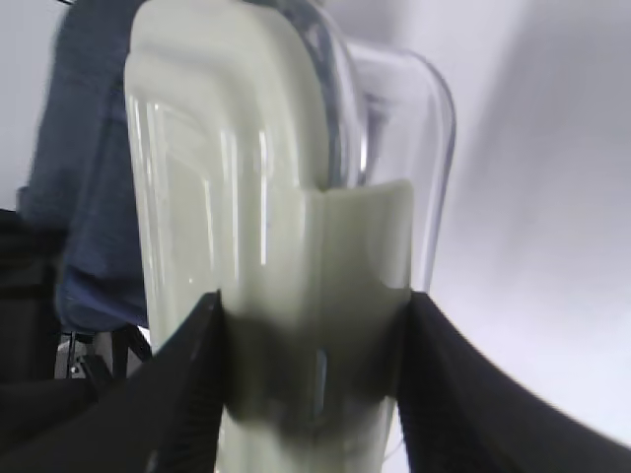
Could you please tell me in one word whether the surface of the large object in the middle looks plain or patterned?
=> Plain
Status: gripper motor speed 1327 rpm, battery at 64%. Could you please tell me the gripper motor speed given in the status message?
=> The gripper motor speed is 1327 rpm.
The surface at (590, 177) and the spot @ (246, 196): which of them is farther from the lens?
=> The surface at (590, 177).
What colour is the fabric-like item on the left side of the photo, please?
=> The fabric-like item on the left is dark navy blue.
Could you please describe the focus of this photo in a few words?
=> Soft and slightly blurry.
